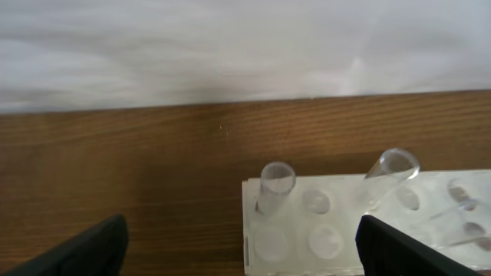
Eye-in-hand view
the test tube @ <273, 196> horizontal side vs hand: right
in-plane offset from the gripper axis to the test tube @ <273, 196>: 1 inch to the right, 1 inch down
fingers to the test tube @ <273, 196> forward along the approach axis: 2 inches
